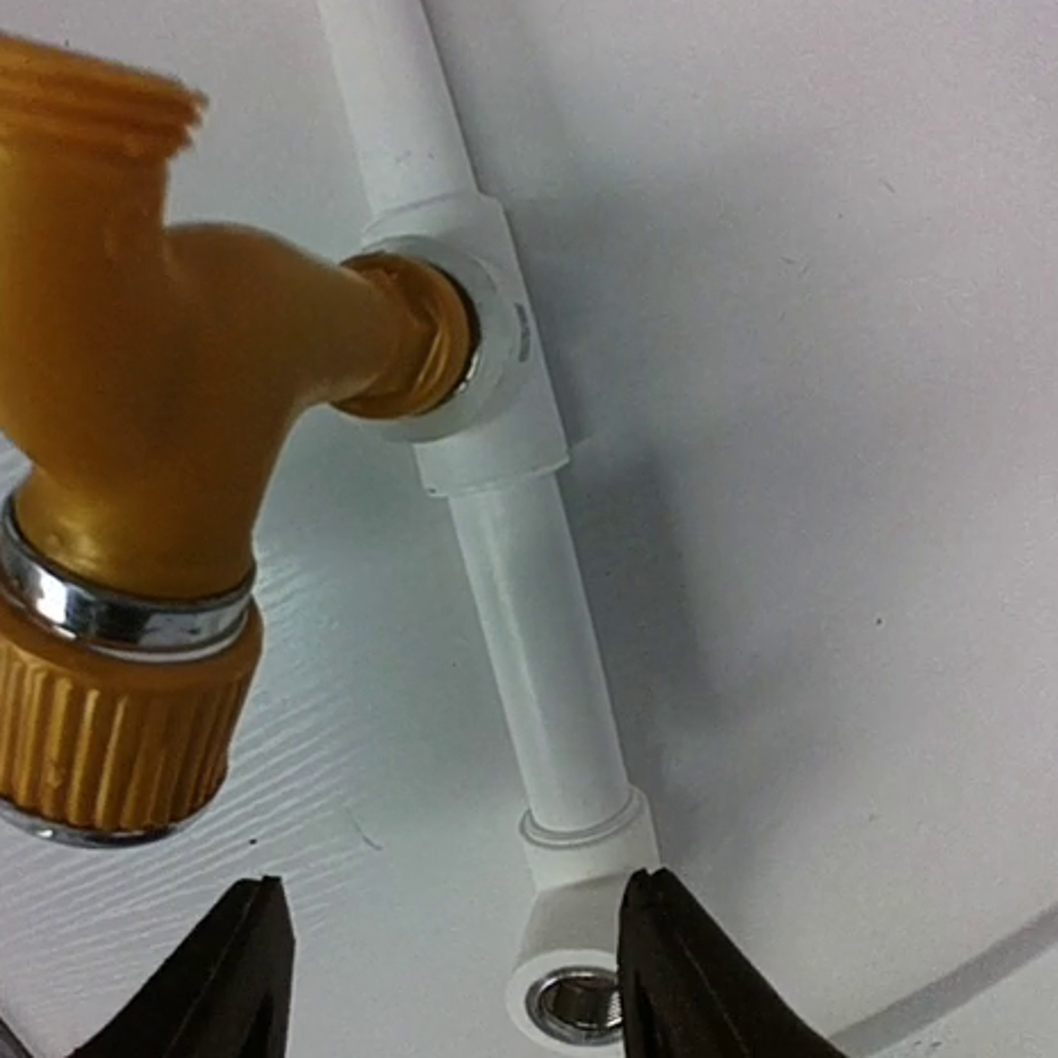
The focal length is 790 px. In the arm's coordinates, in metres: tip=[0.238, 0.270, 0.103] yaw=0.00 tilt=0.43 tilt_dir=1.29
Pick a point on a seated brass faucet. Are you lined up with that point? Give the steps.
Seated brass faucet: pixel (96, 761)
Going straight down, the gripper lands at: (408, 694)
Error right in the image ≈ -0.040 m
Error up in the image ≈ 0.027 m, after correcting for the viewing angle (in raw pixels, the point is below the landing spot)
Image right, in the arm's axes = (cos(yaw), sin(yaw)) = (cos(0.00), sin(0.00)) = (1.000, 0.000)
Image up, in the arm's axes = (-sin(yaw), cos(yaw)) = (0.000, 1.000)
Move = error right * image right + error up * image up = -0.040 * (1.000, 0.000) + 0.027 * (0.000, 1.000) = (-0.040, 0.027) m
Target = tip + move = (0.238, 0.270) + (-0.040, 0.027) = (0.198, 0.297) m
Distance to move = sqrt((-0.040)^2 + 0.027^2) = 0.048 m
Lined up (within 0.02 m)? 0.048 >= 0.02, so no
